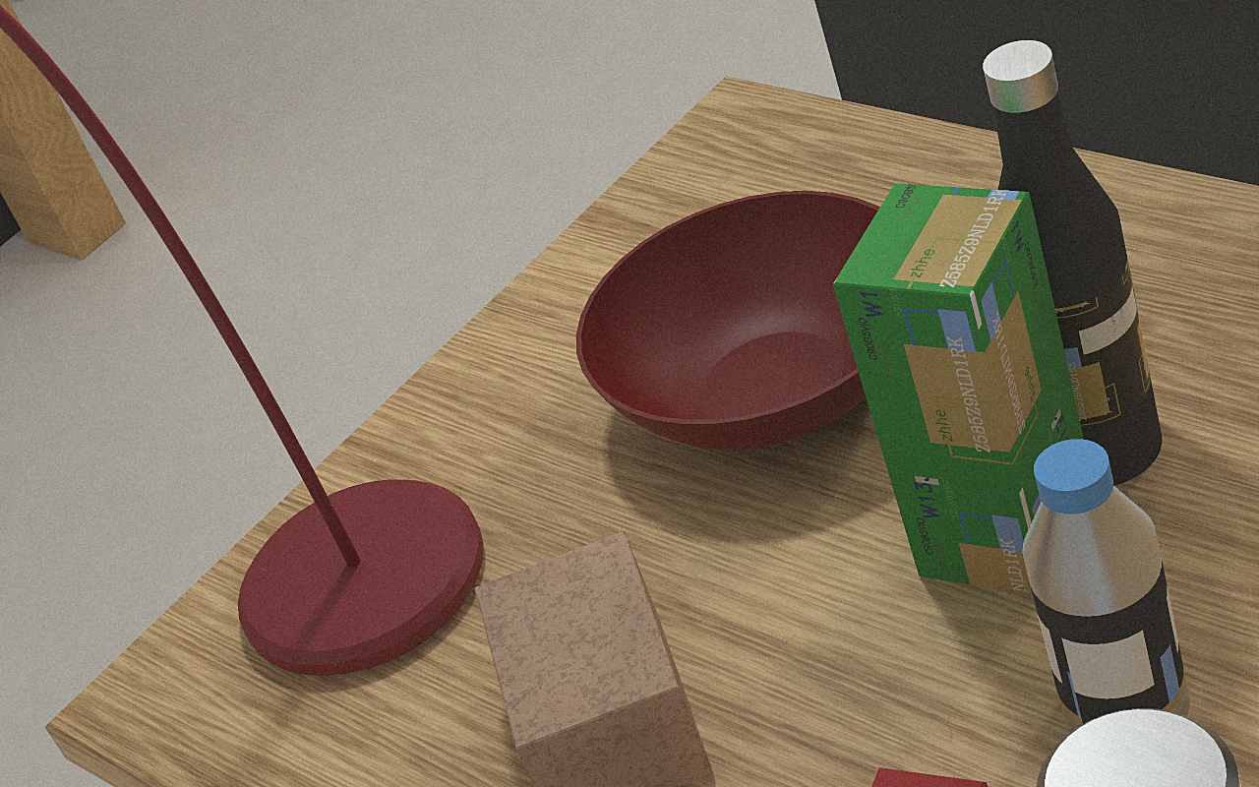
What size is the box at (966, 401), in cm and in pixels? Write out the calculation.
Real size ≈ 19.8 cm
Endpoints: (919, 185), (1008, 589)
Size in pixels = √((1008 − 919)² + (589 − 185)²) = 414 px
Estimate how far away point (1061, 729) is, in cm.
103.0
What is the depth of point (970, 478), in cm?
105.8
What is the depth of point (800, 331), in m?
1.286
